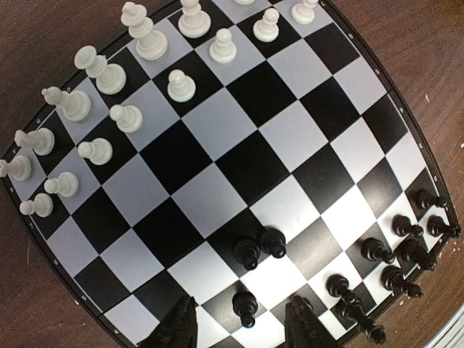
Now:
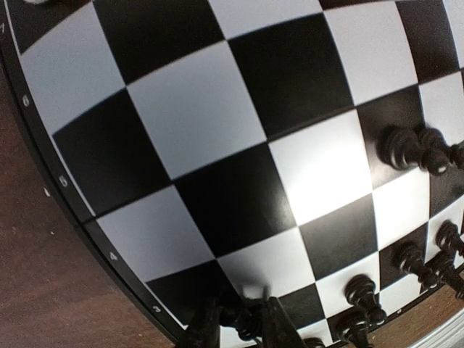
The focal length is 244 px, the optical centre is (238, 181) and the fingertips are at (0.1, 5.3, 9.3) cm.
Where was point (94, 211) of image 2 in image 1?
[102, 310]
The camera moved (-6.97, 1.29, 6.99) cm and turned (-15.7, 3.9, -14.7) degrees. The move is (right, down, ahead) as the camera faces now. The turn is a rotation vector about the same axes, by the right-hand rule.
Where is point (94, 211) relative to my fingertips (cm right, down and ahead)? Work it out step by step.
Match in image 1: (102, 310)
Lens distortion: too large to triangulate
Depth by eye ~ 7.5 cm
Right of the camera ~ -5.0 cm
Down from the camera ~ 1.0 cm
From the fingertips = (right, down, depth) - fingertips = (-5.0, 1.0, 7.5) - (0.1, 5.3, 9.3) = (-5.1, -4.3, -1.8) cm
Between the fingers? no
